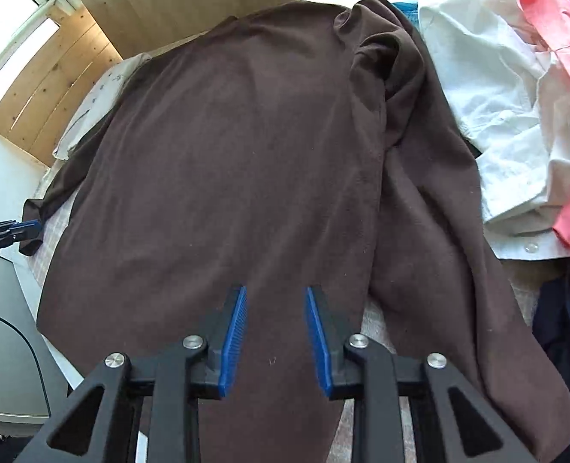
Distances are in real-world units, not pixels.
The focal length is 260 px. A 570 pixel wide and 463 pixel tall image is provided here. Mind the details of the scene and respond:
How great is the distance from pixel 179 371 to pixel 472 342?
175mm

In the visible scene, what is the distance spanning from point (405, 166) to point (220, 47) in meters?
0.33

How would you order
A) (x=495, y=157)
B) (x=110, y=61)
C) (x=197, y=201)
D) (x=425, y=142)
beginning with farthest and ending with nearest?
(x=110, y=61) > (x=197, y=201) > (x=425, y=142) > (x=495, y=157)

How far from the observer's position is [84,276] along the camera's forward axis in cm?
27.9

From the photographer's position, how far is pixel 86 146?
34.5 centimetres

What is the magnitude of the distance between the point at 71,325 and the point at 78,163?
273 mm

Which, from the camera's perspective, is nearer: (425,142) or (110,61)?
(425,142)

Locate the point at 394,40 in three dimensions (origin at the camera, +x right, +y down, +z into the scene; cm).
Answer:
(10.5, -17.8, 18.5)

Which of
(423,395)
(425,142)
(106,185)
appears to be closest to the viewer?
(423,395)

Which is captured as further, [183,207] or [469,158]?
[183,207]

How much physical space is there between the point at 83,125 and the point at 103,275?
333mm

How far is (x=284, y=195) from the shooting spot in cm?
22.0

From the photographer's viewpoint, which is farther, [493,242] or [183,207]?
[183,207]

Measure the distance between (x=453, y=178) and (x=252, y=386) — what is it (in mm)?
219

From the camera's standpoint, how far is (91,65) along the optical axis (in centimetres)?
48.4

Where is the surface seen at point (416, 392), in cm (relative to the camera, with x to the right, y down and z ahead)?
(4.2, 5.1, 6.5)

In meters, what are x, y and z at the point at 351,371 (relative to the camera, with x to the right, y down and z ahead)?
(0.020, 0.042, 0.070)

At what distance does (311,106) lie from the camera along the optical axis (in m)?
0.25

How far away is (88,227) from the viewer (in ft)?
1.02

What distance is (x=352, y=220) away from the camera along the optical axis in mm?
193

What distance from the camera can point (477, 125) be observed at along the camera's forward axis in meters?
0.15

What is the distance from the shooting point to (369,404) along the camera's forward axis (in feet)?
0.17

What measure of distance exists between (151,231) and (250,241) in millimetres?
124
